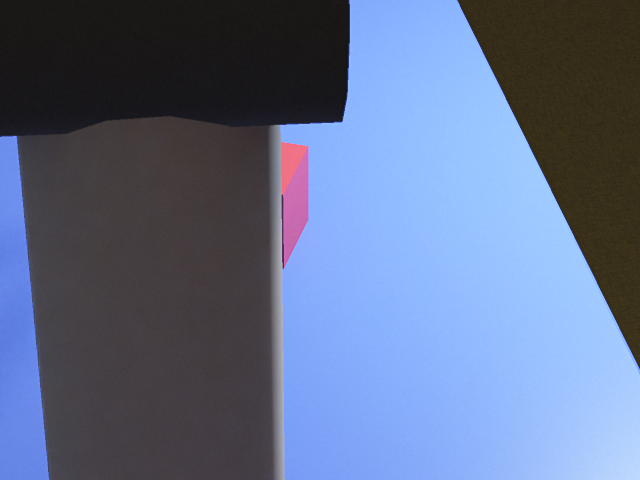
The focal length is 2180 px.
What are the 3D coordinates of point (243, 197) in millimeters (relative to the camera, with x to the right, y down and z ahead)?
(-17, -9, 481)

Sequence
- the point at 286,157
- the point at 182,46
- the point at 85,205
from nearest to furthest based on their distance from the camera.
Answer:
the point at 182,46 → the point at 85,205 → the point at 286,157

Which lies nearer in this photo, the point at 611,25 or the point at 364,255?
the point at 364,255

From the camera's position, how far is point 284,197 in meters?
0.97

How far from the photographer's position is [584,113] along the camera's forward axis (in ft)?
7.95

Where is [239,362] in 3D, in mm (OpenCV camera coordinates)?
(-19, 28, 505)

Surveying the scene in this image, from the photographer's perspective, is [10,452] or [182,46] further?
[10,452]

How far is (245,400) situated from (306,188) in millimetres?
503

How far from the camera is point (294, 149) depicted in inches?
39.36

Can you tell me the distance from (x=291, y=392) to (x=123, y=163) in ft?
1.53

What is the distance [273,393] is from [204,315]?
42 mm

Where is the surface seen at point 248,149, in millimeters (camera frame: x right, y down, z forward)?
(-16, -20, 475)

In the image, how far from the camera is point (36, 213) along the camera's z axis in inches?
19.17

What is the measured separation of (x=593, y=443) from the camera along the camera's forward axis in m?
0.90

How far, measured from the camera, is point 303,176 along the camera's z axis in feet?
3.29

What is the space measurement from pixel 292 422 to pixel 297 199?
132 mm

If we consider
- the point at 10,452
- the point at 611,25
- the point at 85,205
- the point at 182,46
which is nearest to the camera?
the point at 182,46

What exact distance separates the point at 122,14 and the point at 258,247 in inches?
3.15

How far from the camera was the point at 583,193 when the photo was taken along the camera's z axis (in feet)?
7.53

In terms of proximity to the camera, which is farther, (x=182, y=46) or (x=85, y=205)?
(x=85, y=205)

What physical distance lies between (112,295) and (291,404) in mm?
436

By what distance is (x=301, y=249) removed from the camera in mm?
1006

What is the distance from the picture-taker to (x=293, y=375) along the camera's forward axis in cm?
93.1
